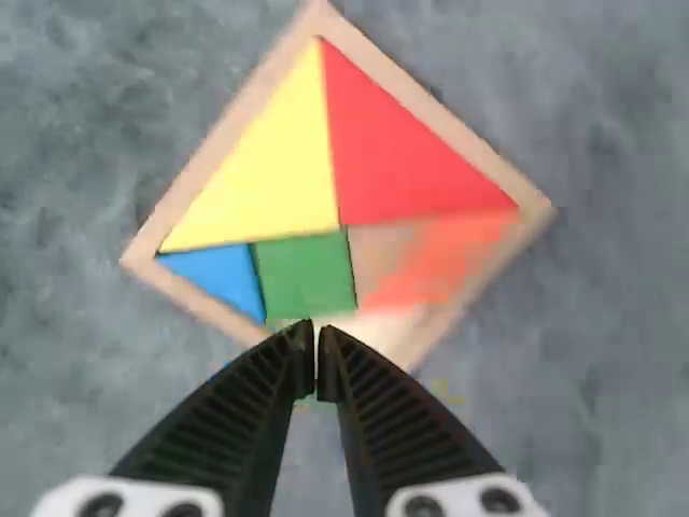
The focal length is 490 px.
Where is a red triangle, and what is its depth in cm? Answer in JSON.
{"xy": [398, 172], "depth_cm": 19.4}
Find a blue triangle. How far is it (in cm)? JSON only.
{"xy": [221, 271], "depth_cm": 20.1}
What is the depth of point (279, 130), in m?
0.189
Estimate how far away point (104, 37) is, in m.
0.183
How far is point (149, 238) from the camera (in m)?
0.198
